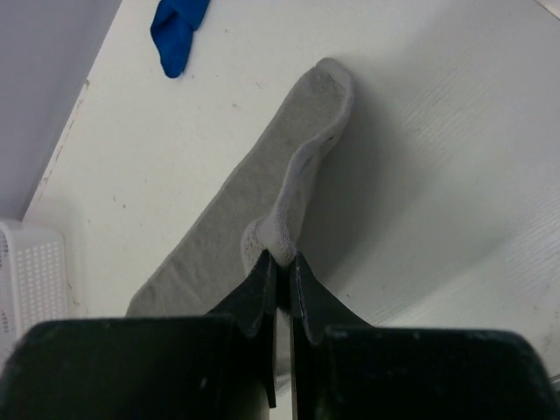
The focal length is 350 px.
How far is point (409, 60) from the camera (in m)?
0.330
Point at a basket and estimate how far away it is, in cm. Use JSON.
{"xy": [31, 249], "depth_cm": 59.6}
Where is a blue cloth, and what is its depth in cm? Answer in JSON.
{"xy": [178, 17], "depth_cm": 43.7}
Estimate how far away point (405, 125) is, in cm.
34.0
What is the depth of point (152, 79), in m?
0.498
